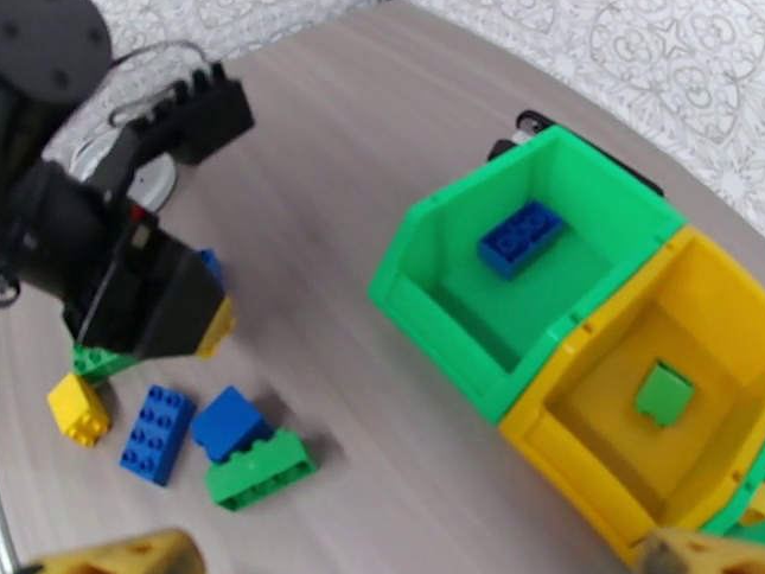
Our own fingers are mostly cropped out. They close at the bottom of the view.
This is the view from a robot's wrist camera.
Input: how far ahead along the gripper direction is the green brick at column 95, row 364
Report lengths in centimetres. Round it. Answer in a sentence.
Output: In the pointing direction, the distance still to close between the jaws and the green brick at column 95, row 364 is 20 centimetres.
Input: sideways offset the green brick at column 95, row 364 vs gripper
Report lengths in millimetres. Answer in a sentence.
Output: The side offset from the fingertips to the green brick at column 95, row 364 works out to 250 millimetres left.
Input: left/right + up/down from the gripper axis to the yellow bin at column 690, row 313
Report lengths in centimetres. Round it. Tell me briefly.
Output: Move the gripper 19 centimetres right and 6 centimetres down.
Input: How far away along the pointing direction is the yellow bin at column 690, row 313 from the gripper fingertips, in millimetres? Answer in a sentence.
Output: The forward distance from the fingertips along the gripper's pointing direction to the yellow bin at column 690, row 313 is 230 millimetres.
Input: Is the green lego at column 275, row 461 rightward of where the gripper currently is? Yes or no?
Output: no
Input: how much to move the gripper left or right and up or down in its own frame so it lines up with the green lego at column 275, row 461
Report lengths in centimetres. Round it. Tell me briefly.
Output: Move 9 centimetres left and 11 centimetres down.
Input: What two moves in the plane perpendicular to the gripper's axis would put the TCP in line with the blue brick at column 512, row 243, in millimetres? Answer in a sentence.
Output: It's 62 millimetres right and 26 millimetres down in the gripper's frame.
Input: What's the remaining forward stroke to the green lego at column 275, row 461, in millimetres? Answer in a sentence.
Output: Counting only the direction the gripper points, the green lego at column 275, row 461 is ahead of the jaw tips by 142 millimetres.
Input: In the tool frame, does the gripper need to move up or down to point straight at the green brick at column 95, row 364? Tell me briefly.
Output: It's down in the gripper's frame.
